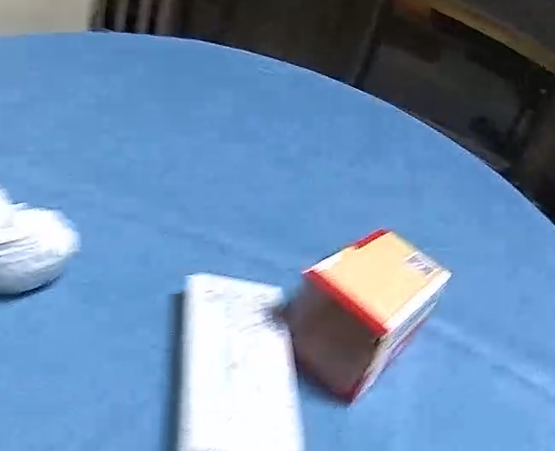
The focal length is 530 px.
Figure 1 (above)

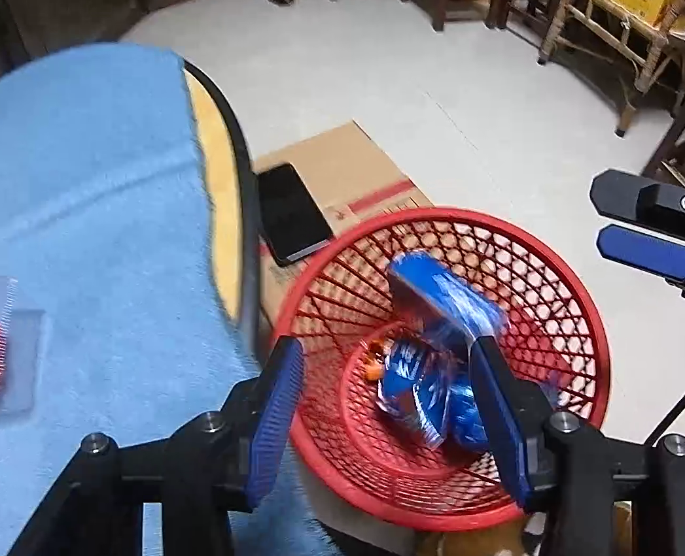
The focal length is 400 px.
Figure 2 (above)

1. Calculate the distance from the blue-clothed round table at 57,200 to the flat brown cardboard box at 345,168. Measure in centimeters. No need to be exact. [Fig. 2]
About 36 cm apart.
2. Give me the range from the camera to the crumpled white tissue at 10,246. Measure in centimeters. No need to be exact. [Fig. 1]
The crumpled white tissue at 10,246 sits about 22 cm away.
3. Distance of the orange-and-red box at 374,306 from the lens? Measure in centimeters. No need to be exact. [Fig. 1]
Depth: 24 cm.
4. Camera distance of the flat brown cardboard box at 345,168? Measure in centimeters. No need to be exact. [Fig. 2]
52 cm from the camera.
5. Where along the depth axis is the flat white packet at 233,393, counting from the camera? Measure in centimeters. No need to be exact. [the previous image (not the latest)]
About 21 cm from the camera.
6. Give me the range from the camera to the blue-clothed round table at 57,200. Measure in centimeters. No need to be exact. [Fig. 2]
Roughly 28 cm.
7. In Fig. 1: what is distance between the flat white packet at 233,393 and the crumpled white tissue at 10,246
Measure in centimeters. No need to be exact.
I get 12 cm.
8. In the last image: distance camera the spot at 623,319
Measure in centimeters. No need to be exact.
83 cm, roughly.
